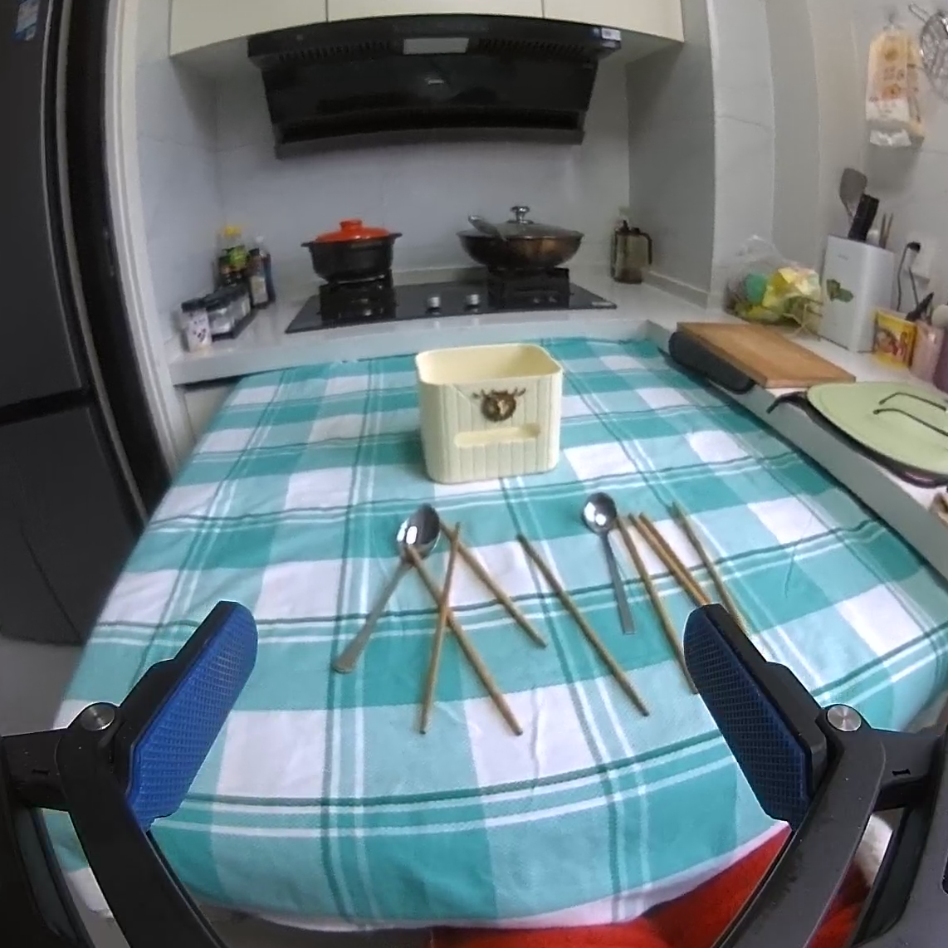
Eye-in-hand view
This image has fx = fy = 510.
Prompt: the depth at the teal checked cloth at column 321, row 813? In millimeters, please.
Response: Looks like 251 mm.

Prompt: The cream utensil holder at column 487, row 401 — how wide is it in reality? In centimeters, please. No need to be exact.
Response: That'd be about 16 cm.

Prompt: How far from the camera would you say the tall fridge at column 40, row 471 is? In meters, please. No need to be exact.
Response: Roughly 0.90 m from the viewpoint.

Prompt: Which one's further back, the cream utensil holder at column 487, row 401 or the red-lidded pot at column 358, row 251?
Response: The red-lidded pot is further away.

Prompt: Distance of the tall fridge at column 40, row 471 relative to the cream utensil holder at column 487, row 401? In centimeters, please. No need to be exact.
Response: Best guess: 109 cm.

